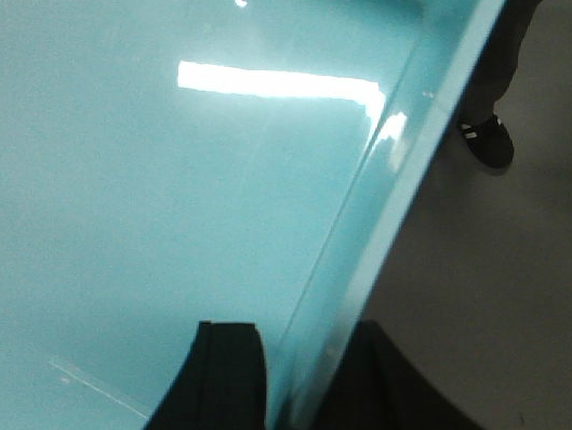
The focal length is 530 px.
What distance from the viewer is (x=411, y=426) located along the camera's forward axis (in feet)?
0.251

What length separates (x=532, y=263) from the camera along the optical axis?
117.4 centimetres

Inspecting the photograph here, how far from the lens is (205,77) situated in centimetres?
19.1

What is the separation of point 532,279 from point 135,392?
1145 millimetres

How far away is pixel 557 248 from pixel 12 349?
3.945 feet

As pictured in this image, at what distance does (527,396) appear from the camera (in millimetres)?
1151

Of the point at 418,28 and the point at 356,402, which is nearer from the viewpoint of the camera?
the point at 356,402

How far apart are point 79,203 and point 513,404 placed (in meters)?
1.175

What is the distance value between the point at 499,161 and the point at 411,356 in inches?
18.80

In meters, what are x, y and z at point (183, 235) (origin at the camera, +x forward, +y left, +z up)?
(0.194, 0.037, -0.007)

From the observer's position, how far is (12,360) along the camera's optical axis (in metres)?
0.199

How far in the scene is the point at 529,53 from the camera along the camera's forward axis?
4.234 feet

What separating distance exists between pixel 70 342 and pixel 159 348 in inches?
1.30

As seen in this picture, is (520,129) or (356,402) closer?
(356,402)

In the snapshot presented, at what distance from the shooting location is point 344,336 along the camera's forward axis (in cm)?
10.2

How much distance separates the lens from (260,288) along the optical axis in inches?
7.56

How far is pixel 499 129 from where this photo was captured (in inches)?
48.16

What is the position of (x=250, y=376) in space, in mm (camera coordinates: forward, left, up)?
(93, 6, -28)

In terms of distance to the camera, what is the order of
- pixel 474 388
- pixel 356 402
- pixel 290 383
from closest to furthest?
pixel 356 402 < pixel 290 383 < pixel 474 388

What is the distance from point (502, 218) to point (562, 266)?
165 mm

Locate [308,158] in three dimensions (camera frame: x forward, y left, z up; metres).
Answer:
(0.191, -0.008, 0.020)

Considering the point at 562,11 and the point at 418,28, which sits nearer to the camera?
the point at 418,28

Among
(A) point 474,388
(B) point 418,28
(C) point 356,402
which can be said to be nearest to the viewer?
(C) point 356,402
